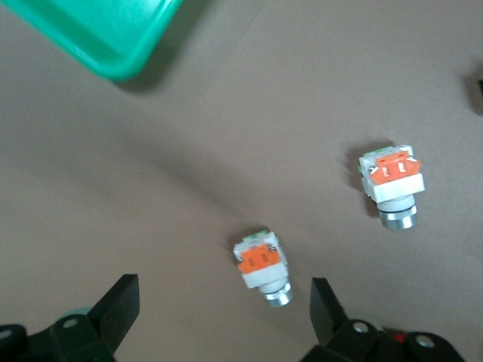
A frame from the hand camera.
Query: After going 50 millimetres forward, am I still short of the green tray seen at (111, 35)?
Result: Yes.
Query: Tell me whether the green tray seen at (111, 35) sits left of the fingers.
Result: Yes.
